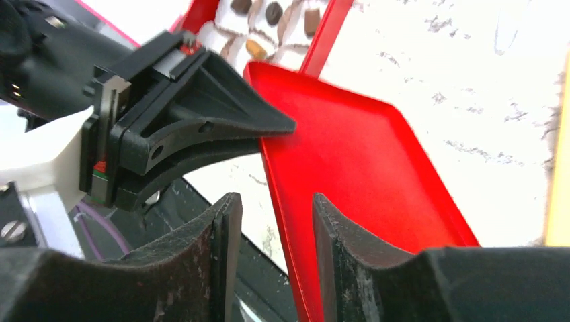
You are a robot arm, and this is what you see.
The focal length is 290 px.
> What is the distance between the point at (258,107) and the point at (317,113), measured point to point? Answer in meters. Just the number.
0.068
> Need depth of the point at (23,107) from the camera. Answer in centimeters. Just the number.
14.9
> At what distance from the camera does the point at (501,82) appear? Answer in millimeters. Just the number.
346
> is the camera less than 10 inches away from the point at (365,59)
no
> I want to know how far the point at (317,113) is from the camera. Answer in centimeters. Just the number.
25.7
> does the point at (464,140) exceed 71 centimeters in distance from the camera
no
